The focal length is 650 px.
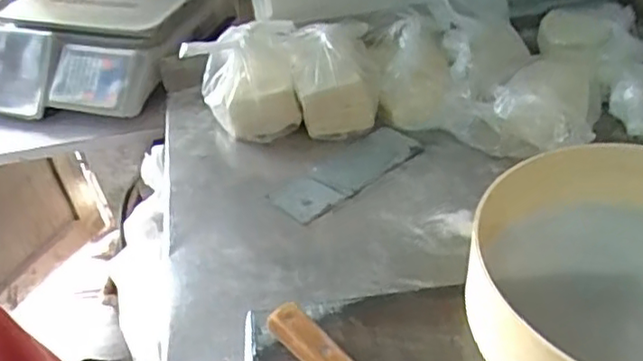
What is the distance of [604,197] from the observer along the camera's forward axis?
2.017ft

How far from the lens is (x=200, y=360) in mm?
596

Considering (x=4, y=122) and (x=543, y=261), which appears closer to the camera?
(x=543, y=261)

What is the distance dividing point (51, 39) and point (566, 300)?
2.700ft

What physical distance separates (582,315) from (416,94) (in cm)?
37.5

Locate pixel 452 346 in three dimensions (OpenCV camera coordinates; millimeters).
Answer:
(110, 139, 547)

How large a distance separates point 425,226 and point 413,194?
53mm

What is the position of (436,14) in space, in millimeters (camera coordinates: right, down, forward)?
(146, -211, 832)

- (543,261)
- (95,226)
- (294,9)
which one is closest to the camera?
(543,261)

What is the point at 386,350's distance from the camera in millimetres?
552

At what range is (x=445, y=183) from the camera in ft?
2.416

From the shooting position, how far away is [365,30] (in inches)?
34.88

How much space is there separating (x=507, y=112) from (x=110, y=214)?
1172 mm

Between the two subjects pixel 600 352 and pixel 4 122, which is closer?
pixel 600 352

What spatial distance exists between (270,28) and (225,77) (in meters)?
0.095

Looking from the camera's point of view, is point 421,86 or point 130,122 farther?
point 130,122

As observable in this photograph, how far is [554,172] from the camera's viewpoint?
611 mm

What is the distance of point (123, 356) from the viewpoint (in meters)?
1.509

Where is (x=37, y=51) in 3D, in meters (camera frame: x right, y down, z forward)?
(-0.456, -0.207, 1.050)

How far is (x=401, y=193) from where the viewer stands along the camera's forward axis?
0.731 metres

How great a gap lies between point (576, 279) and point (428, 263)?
139 mm

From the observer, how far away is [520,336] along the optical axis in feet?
1.688

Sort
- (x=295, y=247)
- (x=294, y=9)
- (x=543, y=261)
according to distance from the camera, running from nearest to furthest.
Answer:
(x=543, y=261), (x=295, y=247), (x=294, y=9)
